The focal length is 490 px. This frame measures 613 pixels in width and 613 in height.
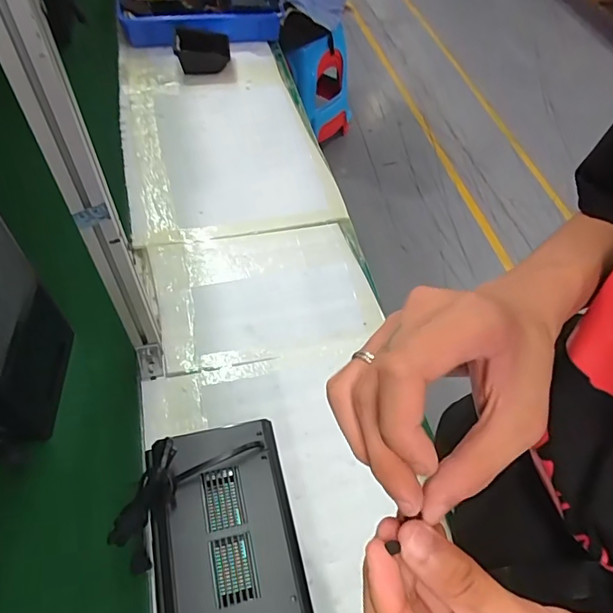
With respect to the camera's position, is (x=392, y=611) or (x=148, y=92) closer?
(x=392, y=611)

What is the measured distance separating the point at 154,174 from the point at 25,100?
2.027ft

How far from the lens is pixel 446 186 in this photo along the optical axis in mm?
2309

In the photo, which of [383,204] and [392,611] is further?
[383,204]

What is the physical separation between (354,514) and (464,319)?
0.574m

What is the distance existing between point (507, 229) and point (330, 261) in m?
1.447

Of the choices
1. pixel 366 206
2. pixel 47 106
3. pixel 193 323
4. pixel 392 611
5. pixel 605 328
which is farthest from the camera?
pixel 366 206

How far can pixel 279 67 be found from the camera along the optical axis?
1.278 m

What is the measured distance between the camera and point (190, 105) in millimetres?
1175

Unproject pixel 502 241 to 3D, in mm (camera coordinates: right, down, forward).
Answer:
(840, -277, 2108)

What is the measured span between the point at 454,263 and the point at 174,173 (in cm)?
144.4

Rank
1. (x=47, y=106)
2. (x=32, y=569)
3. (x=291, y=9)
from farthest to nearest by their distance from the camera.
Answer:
1. (x=291, y=9)
2. (x=32, y=569)
3. (x=47, y=106)

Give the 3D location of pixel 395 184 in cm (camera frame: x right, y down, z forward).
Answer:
(39.9, -54.7, 221.2)

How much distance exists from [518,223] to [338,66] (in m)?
1.054

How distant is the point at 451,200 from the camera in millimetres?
2258

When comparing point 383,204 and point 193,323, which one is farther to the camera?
point 383,204

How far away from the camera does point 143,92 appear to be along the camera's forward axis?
4.008 feet

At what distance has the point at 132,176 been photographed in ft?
3.391

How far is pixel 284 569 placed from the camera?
0.471 meters

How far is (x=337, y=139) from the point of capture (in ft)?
7.544

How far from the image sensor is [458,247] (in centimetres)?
218.2

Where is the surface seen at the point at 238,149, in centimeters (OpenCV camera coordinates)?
(-15.3, -35.3, 110.8)

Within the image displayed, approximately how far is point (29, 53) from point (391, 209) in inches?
72.22
